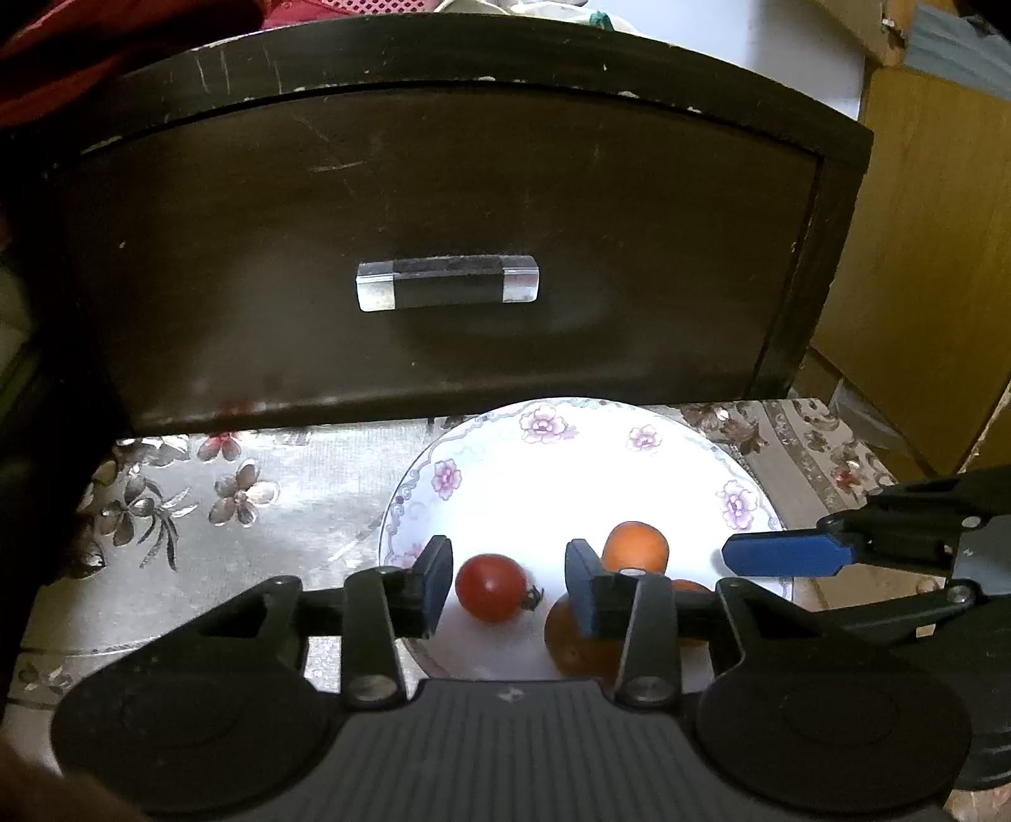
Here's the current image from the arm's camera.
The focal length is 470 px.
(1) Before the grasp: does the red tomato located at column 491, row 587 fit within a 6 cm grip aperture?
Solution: yes
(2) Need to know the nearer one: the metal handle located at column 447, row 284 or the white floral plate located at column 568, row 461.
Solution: metal handle
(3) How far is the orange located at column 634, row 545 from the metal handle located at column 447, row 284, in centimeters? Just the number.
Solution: 14.8
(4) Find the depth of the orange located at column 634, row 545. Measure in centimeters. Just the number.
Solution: 18.2
